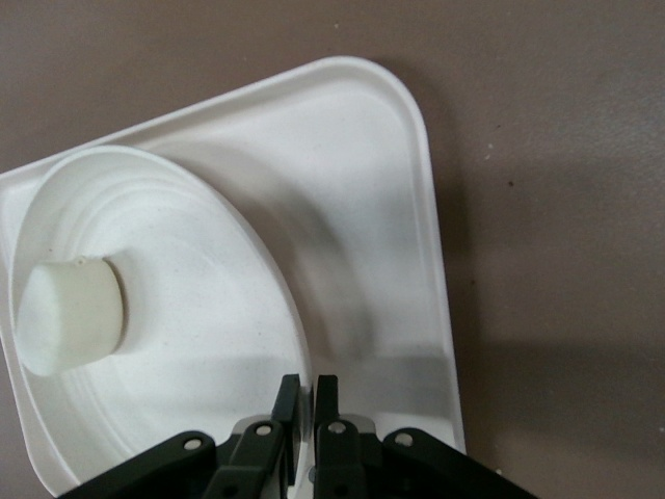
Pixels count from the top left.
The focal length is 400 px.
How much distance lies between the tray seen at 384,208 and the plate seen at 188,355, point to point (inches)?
Around 5.2 inches.
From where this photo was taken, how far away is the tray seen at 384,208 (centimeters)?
Around 15.2 centimeters.
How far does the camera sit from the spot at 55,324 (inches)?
Around 7.6 inches.
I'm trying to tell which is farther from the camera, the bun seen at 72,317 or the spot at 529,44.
The bun seen at 72,317.
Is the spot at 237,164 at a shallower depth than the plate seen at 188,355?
Yes.
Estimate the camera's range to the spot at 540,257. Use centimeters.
Around 13.4 centimeters.
